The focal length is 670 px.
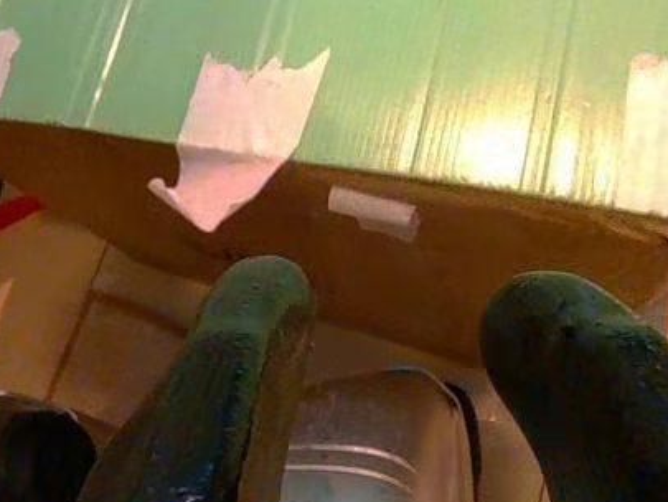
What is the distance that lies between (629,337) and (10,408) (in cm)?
39.5

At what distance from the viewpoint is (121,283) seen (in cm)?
79.2

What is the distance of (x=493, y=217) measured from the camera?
0.230 meters

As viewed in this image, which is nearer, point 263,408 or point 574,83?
point 263,408

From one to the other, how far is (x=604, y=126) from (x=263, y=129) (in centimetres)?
11.1

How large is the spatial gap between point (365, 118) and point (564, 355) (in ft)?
0.519

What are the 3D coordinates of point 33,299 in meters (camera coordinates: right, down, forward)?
(-0.359, 0.059, 0.811)

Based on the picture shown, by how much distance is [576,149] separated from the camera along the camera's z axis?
206 mm

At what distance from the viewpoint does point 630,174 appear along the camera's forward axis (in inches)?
7.86

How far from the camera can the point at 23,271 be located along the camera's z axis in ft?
2.710

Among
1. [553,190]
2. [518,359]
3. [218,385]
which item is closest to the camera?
[218,385]

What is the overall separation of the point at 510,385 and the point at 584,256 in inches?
6.69

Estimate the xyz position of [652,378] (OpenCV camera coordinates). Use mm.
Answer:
(32, 13, 65)

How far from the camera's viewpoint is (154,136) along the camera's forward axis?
238 mm

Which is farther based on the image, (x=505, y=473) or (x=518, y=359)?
(x=505, y=473)

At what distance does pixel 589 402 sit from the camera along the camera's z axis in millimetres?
70

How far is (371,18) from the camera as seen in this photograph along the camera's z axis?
0.766 feet

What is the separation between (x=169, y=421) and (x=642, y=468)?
44mm

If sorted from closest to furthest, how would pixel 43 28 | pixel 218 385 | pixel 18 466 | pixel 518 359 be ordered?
pixel 218 385 < pixel 518 359 < pixel 43 28 < pixel 18 466

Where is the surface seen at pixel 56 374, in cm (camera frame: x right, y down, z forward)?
(-31.7, 14.1, 77.4)

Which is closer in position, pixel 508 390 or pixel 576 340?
pixel 576 340

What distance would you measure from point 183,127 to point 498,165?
0.109 meters

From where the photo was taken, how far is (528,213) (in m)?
0.219
